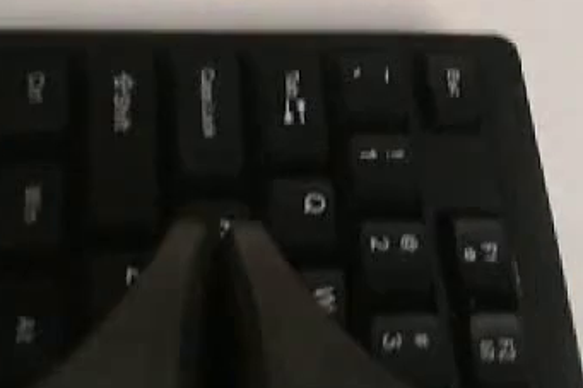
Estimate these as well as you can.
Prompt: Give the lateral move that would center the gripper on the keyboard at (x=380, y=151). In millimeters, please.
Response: Estimate: 37 mm to the right.

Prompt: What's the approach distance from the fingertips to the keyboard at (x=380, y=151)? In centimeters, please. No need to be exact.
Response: 6 cm along the approach axis.

